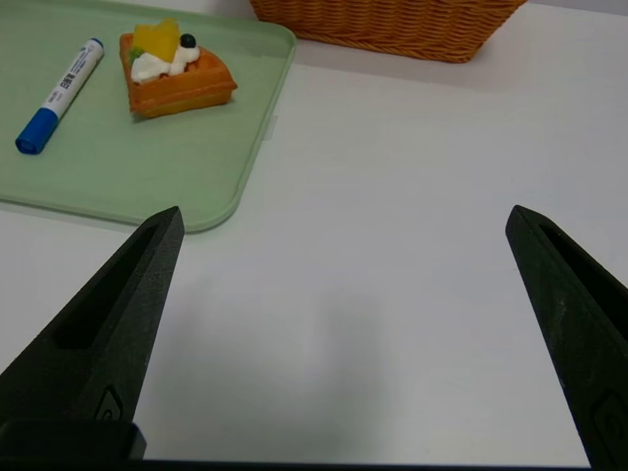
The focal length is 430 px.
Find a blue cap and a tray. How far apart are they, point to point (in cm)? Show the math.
Blue cap: pixel (34, 136), depth ≈ 31.8 cm
Tray: pixel (122, 167), depth ≈ 32.0 cm
Gap in the image plane ≈ 7.0 cm
Depth gap = 32.0 - 31.8 = 0.2 cm
Distance = √(gap in the image plane² + depth gap²) = √(7.0² + 0.2²) = 7.0 cm
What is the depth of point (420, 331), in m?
0.255
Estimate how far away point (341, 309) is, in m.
0.261
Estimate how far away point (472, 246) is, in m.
0.294
